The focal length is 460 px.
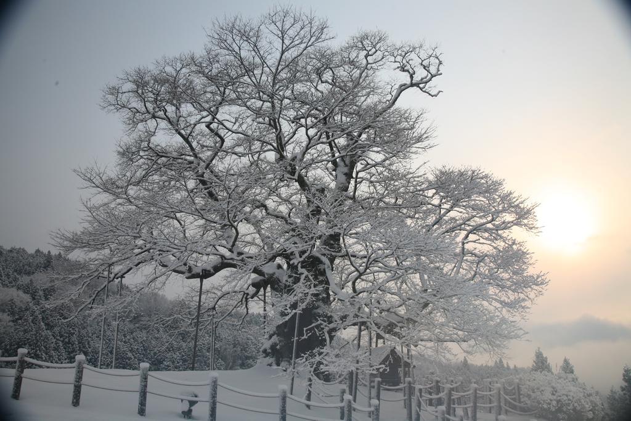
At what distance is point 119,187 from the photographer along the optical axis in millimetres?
15664

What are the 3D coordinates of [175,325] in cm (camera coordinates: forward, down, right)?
(2691, 672, -817)

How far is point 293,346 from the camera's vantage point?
15352 mm

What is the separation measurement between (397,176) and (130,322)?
73.4 feet

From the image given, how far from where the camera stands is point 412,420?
1484 cm

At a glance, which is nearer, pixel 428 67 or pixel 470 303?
pixel 470 303

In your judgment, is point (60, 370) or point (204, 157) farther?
point (204, 157)

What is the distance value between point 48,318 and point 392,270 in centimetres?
1934

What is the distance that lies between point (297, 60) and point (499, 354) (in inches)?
425

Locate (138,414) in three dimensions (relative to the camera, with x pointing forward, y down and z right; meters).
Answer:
(9.45, 4.18, -3.63)

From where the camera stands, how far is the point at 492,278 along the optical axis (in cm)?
1568

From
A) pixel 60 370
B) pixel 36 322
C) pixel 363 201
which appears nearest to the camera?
pixel 60 370

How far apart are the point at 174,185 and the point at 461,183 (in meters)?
9.87

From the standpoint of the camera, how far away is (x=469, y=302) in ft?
42.5

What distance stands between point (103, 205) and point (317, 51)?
882 centimetres

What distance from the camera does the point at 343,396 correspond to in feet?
38.1

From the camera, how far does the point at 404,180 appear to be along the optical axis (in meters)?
15.9

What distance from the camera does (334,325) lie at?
1298 cm

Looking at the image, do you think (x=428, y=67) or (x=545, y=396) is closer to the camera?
(x=428, y=67)

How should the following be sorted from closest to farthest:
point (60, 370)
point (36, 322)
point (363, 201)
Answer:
point (60, 370) < point (363, 201) < point (36, 322)

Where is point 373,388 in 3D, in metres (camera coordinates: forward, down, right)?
(20.58, 7.91, 2.60)

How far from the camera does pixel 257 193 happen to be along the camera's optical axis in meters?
14.0

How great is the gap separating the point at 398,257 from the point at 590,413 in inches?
699
